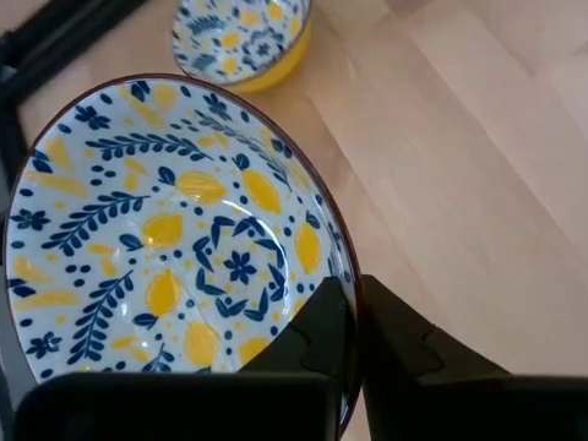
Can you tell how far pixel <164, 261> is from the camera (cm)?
16.5 cm
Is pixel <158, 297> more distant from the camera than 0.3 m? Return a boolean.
false
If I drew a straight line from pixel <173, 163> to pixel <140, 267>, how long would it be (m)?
0.047 m
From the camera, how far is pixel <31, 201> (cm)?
14.5 cm
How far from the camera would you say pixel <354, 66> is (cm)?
32.8 cm
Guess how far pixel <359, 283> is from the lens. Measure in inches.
3.7 in
